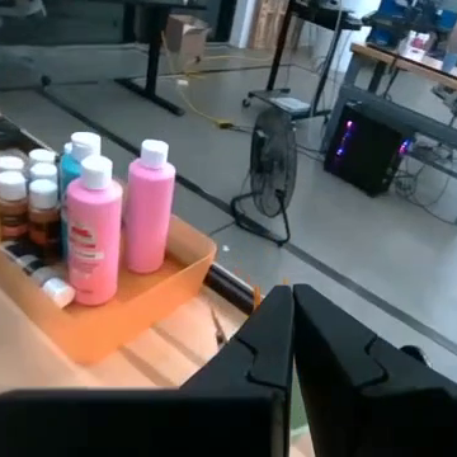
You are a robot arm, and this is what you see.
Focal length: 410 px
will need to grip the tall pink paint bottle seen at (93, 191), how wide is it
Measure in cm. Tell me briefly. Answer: Close to 4.6 cm.
